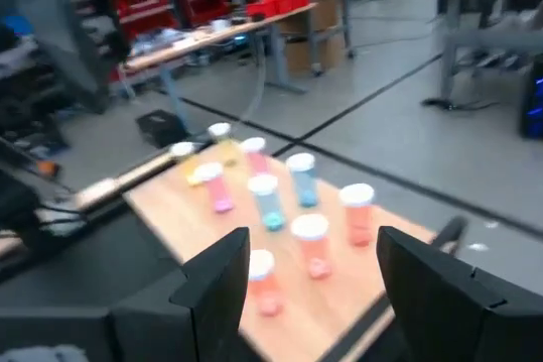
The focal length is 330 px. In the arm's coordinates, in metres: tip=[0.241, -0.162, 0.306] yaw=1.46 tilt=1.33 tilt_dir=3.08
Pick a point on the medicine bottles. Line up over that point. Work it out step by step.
Medicine bottles: at (265, 202)
Spot straight below the gripper: below the picture
Gap right in the picture ≈ -0.054 m
Gap up in the picture ≈ 0.193 m
Picture right, in the arm's axes = (cos(yaw), sin(yaw)) = (cos(1.46), sin(1.46)) = (0.111, 0.994)
Picture up, in the arm's axes = (-sin(yaw), cos(yaw)) = (-0.994, 0.111)
Move = gap right × picture right + gap up × picture up = -0.054 × (0.111, 0.994) + 0.193 × (-0.994, 0.111) = (-0.198, -0.032) m
Goal = tip + move = (0.241, -0.162) + (-0.198, -0.032) = (0.043, -0.194) m
Length of the move = √((-0.198)² + (-0.032)²) = 0.201 m
Lined up before the move (within 0.02 m)? 0.201 ≥ 0.02, so no
